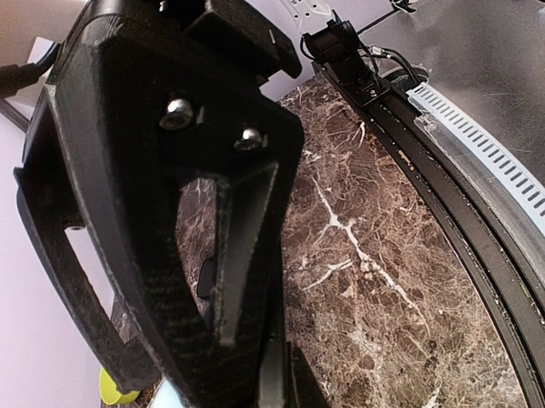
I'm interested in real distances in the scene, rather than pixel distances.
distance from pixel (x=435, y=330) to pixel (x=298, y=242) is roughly 21.8 cm
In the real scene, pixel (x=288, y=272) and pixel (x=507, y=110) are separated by 37.4 cm, point to point.
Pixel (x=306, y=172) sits 46.9 cm from the camera.
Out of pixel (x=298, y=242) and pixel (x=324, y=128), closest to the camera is pixel (x=298, y=242).
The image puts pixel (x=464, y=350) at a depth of 19.7 cm.
